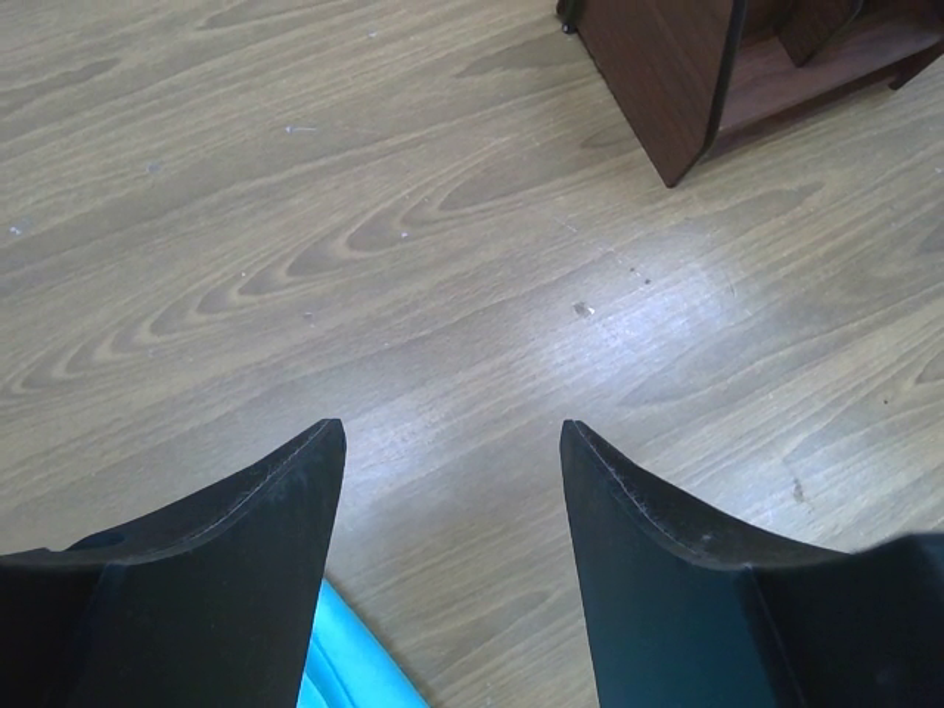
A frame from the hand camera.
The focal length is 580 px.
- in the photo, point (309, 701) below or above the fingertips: below
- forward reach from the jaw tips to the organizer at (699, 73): 208 millimetres
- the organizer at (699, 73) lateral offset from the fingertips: 117 millimetres right
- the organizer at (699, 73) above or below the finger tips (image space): above
